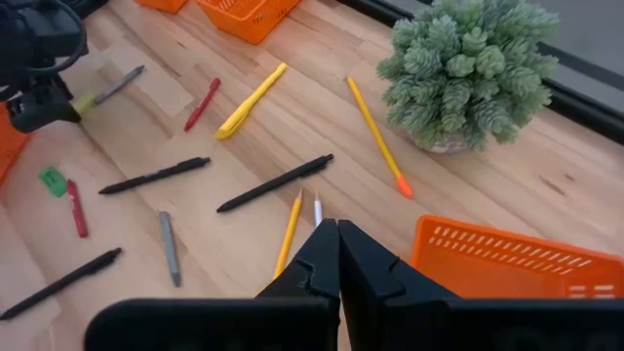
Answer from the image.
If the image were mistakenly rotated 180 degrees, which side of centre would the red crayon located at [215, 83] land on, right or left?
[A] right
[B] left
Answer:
A
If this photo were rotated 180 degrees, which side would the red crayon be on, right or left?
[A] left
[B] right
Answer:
B
